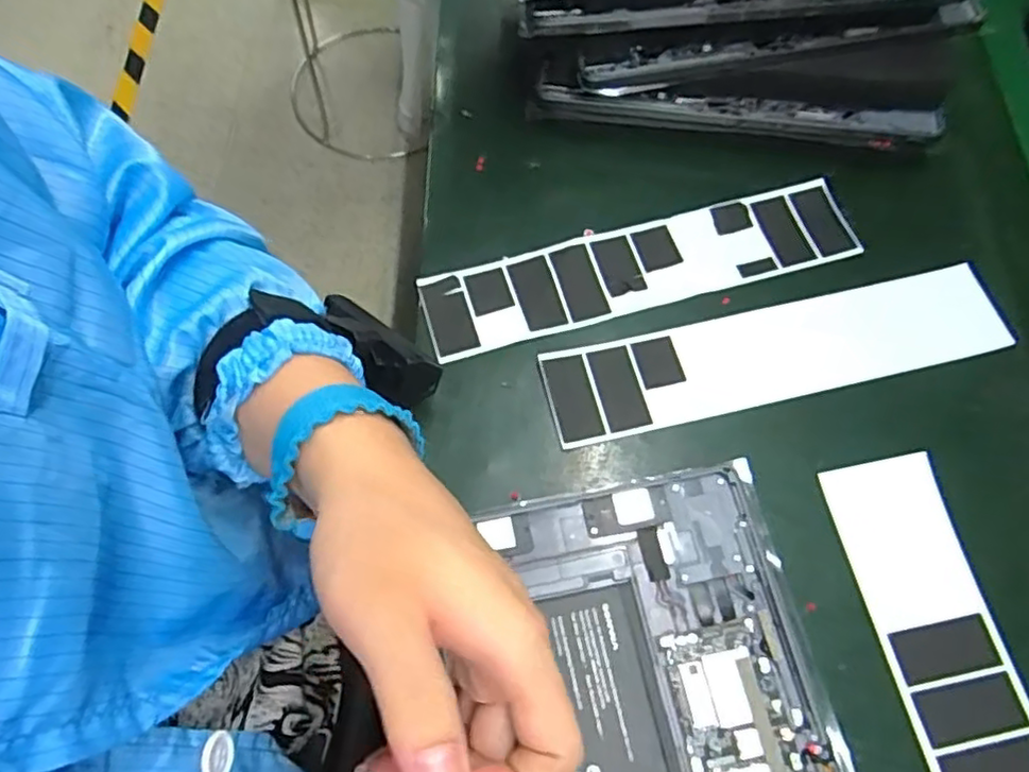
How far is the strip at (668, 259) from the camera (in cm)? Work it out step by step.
Endpoints: (426, 320), (842, 214)
Real size ≈ 26.4 cm
Apparent size = √((842 − 426)² + (320 − 214)²) = 429 px
Focal length ≈ 670 px
Distance = focal length × real size / apparent size = 670 × 26.4 / 429 = 41.2 cm
